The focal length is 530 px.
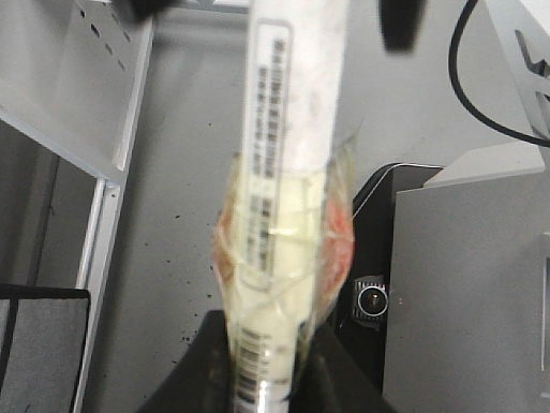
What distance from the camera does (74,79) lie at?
531mm

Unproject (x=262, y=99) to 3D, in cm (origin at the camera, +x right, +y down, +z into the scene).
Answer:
(-0.2, -1.6, 7.7)

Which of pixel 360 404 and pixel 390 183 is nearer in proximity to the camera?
pixel 360 404

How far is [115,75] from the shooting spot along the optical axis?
2.067ft

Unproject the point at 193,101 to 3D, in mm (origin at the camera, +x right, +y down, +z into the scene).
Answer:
(-172, -221, 1110)

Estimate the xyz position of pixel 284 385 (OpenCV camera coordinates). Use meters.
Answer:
(0.002, 0.033, 0.098)

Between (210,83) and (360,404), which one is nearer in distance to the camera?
(360,404)

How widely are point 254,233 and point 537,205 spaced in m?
0.482

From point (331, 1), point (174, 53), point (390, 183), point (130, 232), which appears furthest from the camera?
point (174, 53)

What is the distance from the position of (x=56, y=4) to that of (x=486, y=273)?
1.648ft

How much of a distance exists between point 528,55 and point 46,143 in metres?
0.428

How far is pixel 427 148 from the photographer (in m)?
1.090

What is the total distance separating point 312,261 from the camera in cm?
8.8

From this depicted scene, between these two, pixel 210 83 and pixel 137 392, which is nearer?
pixel 137 392

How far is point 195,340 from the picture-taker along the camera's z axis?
9.7cm

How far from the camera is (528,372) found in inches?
19.10

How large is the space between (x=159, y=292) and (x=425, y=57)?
0.732 m

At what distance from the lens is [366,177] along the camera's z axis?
3.550 feet

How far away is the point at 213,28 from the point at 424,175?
0.544 metres

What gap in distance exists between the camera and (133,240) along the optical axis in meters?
1.056

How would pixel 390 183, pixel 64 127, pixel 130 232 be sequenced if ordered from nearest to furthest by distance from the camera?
pixel 64 127 → pixel 390 183 → pixel 130 232

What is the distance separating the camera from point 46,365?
0.522 metres

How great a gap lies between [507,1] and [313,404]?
0.404 m
